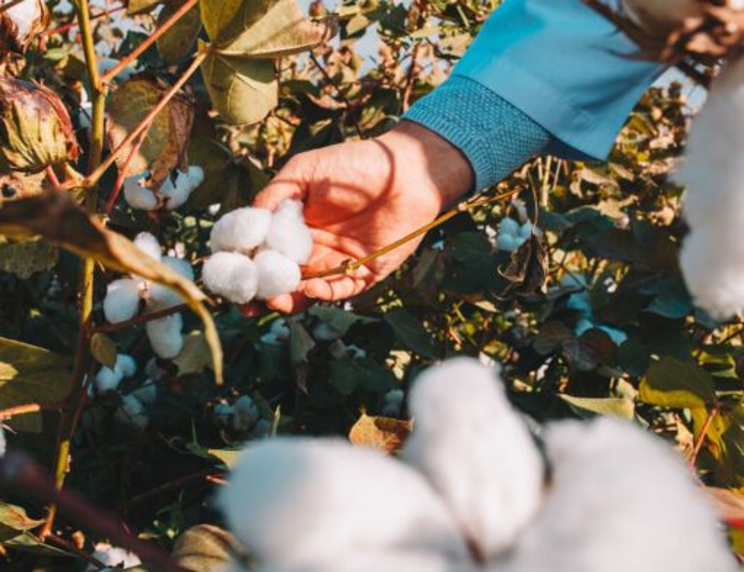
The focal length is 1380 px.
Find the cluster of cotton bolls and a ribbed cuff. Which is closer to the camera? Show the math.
Cluster of cotton bolls: at (152, 299), depth ≈ 89.6 cm
Ribbed cuff: at (480, 127), depth ≈ 102.7 cm
Depths: 89.6 < 102.7
Answer: cluster of cotton bolls
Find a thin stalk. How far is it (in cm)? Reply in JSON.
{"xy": [410, 237], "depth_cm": 85.8}
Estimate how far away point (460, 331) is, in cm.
131.1
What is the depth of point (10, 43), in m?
0.906
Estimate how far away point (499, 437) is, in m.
0.522
